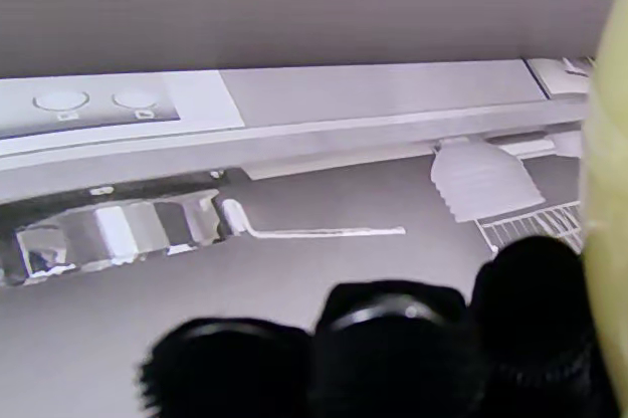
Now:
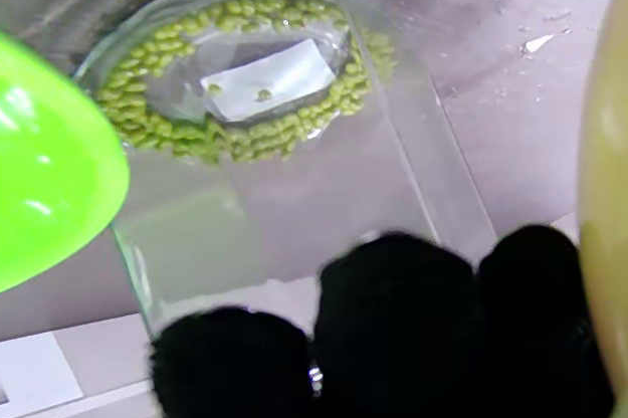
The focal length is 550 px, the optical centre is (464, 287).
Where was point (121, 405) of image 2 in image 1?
[279, 139]
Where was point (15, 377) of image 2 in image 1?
[186, 101]
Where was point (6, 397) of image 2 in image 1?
[178, 115]
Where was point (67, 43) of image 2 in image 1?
out of view
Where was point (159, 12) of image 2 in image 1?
out of view
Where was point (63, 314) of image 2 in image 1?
[217, 17]
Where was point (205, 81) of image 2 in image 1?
out of view
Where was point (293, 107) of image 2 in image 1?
out of view
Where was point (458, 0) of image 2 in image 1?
out of view
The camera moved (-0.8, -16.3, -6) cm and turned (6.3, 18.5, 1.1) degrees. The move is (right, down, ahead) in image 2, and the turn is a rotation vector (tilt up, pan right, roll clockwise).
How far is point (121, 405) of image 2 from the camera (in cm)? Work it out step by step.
Match in image 1: (279, 139)
Lens distortion: small
With the camera's turn undone = (279, 139) rotated by (-6.3, -18.5, -1.1) degrees = (54, 188)
Shift in y = 188 - 405 = -217 px
Pixels from centre = 188 - 287 = -99 px
Depth = (focal length × move down - pixels from centre × move ahead) / shift = (550 × (-16.3) - (-99) × (-6)) / (-217) = (-8965 - 594) / (-217) = -9559 / (-217) = 44.1 cm
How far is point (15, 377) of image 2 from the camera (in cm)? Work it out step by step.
Match in image 1: (186, 101)
Lens distortion: too large to triangulate
Depth ≈ 39.6 cm
